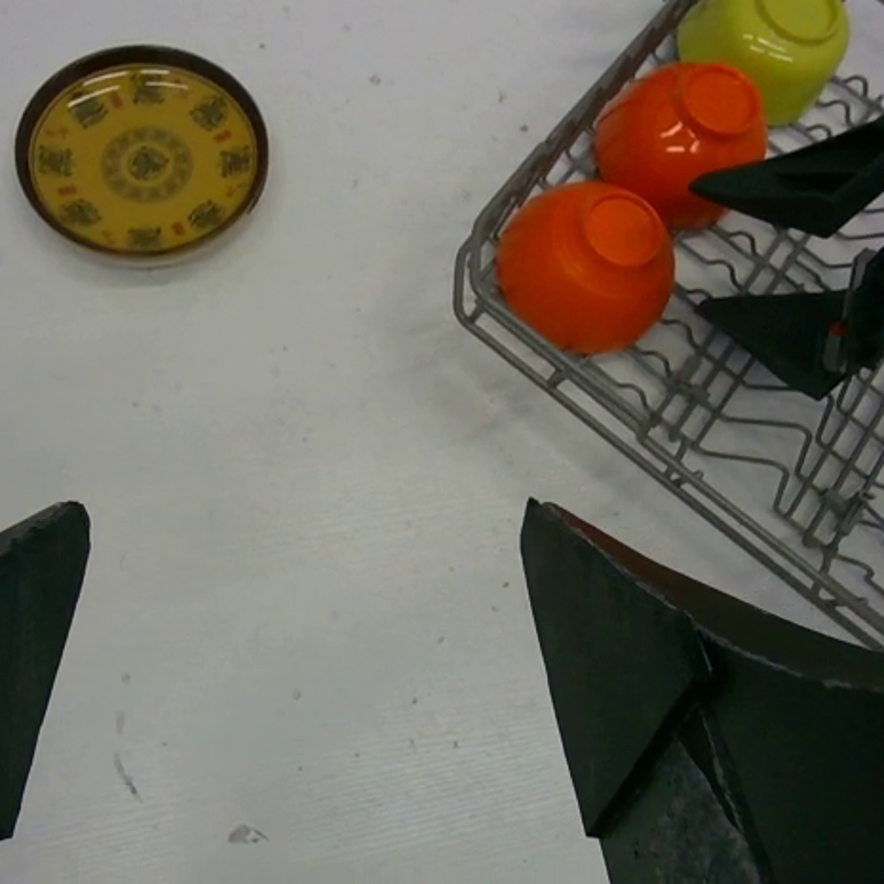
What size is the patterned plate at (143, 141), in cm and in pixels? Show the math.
True size ≈ 15.2 cm
Edges: (25, 112), (262, 191)
Apparent size = √((262 − 25)² + (191 − 112)²) = 250 px
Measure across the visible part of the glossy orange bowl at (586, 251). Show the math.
True size ≈ 10.3 cm
Edges: (528, 203), (650, 326)
Apparent size = √((650 − 528)² + (326 − 203)²) = 173 px
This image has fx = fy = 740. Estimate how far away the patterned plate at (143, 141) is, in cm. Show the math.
Distance from the camera = focal length × true size / apparent size = 740 × 15.2 / 250 = 45.0 cm
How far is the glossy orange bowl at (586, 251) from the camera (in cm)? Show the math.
Distance from the camera = focal length × true size / apparent size = 740 × 10.3 / 173 = 44.1 cm
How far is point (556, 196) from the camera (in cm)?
44.3
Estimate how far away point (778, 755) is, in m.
0.066
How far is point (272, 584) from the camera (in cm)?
41.6
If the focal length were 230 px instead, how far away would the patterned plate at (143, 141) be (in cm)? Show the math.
Distance from the camera = focal length × true size / apparent size = 230 × 15.2 / 250 = 14.0 cm
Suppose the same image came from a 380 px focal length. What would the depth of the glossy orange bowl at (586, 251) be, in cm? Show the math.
Distance from the camera = focal length × true size / apparent size = 380 × 10.3 / 173 = 22.6 cm
